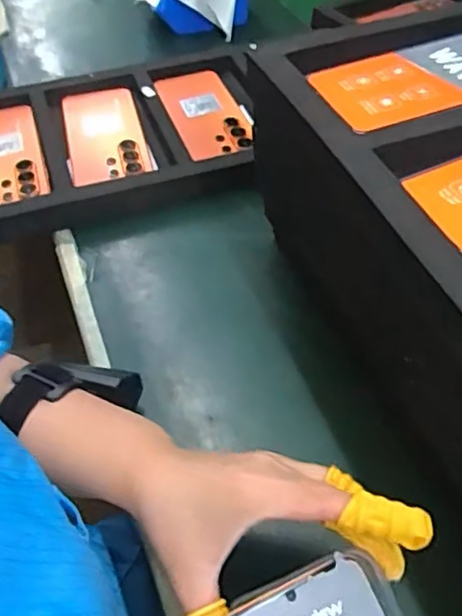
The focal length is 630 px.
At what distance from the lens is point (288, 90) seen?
382 mm

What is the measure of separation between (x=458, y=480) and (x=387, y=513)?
2.58 inches

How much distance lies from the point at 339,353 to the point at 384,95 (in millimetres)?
176

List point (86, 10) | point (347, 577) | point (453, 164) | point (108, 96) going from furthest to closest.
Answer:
1. point (86, 10)
2. point (108, 96)
3. point (453, 164)
4. point (347, 577)

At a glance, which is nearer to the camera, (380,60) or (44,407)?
(44,407)

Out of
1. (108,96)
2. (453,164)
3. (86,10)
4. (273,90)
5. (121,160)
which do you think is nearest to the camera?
(453,164)

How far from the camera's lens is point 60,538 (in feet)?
0.90

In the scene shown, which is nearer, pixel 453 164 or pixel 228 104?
pixel 453 164

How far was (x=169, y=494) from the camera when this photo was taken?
0.32 m

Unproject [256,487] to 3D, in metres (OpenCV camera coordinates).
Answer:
(0.012, 0.086, 0.301)

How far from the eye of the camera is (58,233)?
22.54 inches

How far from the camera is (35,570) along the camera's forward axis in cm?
25.2

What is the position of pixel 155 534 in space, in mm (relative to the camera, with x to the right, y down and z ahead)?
(-38, 115, 321)

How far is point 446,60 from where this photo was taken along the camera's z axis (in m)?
0.41

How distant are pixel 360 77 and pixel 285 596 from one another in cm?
30.9

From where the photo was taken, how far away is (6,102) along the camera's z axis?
0.68 meters

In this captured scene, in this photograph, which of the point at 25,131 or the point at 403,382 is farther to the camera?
the point at 25,131

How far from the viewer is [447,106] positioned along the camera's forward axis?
1.231ft

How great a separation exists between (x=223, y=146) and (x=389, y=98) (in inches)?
10.37

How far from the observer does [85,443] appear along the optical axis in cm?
34.9

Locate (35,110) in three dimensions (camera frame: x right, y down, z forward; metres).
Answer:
(-0.212, -0.214, 0.673)

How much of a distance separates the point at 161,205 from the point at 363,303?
263mm

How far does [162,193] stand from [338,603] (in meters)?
0.39
